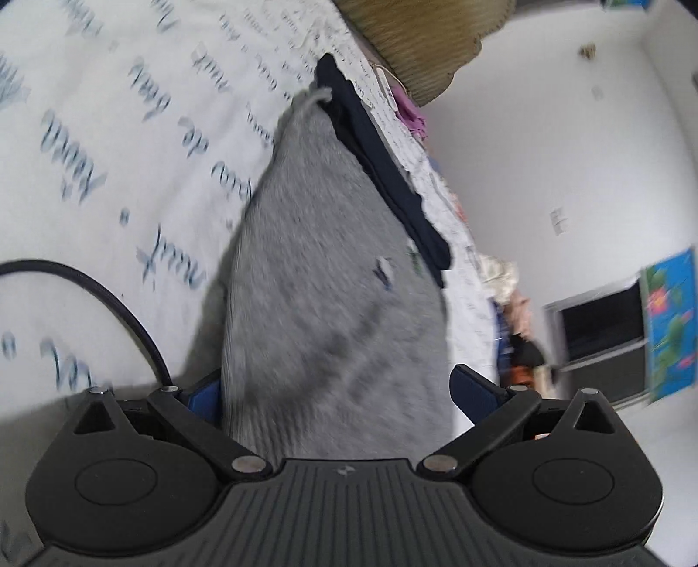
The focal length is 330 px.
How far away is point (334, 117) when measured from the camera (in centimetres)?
33.0

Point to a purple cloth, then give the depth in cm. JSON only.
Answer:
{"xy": [410, 111], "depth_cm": 104.1}

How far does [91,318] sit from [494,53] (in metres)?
2.689

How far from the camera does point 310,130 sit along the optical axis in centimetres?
27.1

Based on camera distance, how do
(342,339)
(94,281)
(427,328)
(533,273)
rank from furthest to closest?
(533,273)
(427,328)
(342,339)
(94,281)

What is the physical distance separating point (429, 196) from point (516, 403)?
2.397 feet

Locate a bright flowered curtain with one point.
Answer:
(670, 322)

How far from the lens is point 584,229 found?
1898mm

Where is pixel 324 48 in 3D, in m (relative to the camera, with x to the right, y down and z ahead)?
(-0.033, -0.386, 0.418)

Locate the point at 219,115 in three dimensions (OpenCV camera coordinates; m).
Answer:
(-0.079, -0.110, 0.174)

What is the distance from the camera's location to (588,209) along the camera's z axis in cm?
185.3

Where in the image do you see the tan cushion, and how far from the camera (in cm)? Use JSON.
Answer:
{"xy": [418, 39], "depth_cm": 120.9}

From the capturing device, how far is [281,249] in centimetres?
19.2

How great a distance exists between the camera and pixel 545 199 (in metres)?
1.968

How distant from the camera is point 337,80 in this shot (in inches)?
15.13

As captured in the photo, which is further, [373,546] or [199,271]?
[199,271]

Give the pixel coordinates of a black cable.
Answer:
[109, 297]

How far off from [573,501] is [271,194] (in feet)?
0.672

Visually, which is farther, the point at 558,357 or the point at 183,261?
the point at 558,357

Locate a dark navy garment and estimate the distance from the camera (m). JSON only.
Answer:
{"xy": [384, 174], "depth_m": 0.435}

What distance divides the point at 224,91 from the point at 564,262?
249.3cm

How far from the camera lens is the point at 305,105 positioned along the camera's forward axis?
0.869 feet
